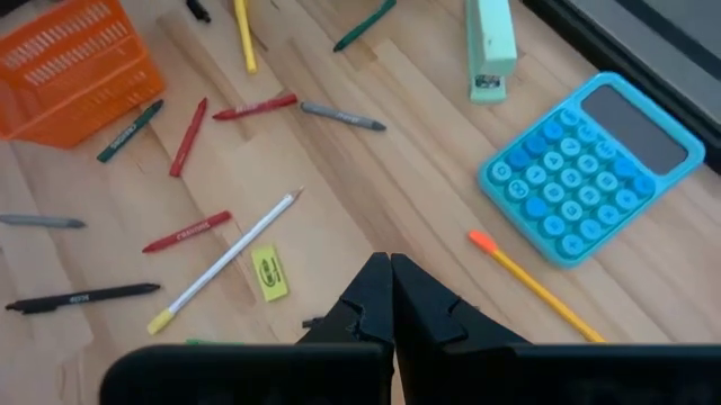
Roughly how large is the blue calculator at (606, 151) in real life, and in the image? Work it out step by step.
True size ≈ 15.8 cm
Opposite edges: (516, 226), (659, 108)
Size in the image = √((659 - 516)² + (226 - 108)²) = 185 px
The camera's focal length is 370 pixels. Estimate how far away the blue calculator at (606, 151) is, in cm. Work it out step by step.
Depth = focal length · true size / size in the image = 370 · 15.8 / 185 = 31.6 cm
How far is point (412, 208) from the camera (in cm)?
32.9
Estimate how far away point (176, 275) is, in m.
0.333
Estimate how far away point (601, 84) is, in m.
0.319
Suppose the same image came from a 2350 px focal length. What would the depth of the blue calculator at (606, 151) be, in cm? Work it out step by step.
Depth = focal length · true size / size in the image = 2350 · 15.8 / 185 = 200.7 cm
